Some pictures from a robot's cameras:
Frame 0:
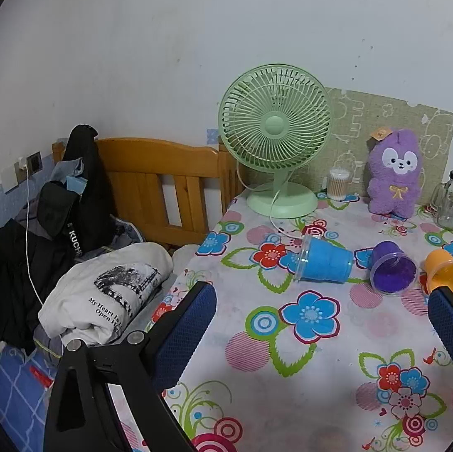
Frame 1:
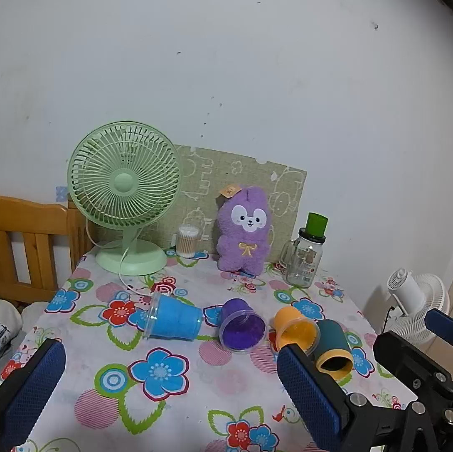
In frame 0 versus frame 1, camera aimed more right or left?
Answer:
left
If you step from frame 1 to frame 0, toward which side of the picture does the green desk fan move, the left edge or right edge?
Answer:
right edge
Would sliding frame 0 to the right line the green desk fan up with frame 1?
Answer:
no
